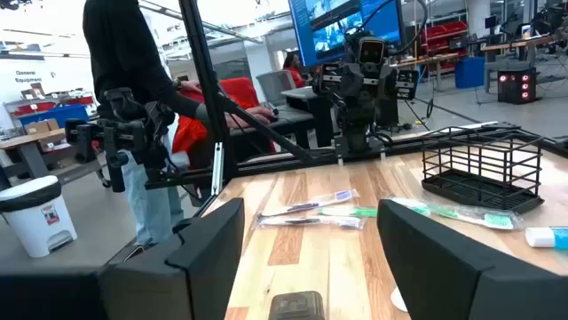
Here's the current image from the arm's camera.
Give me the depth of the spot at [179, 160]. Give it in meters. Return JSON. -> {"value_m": 1.52}
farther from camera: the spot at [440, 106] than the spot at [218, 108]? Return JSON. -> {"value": true}
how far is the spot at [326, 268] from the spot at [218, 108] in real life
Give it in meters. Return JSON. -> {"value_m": 0.52}
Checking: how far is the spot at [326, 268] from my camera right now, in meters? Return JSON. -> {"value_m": 0.38}
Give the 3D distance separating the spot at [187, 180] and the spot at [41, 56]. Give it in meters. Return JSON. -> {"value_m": 4.77}
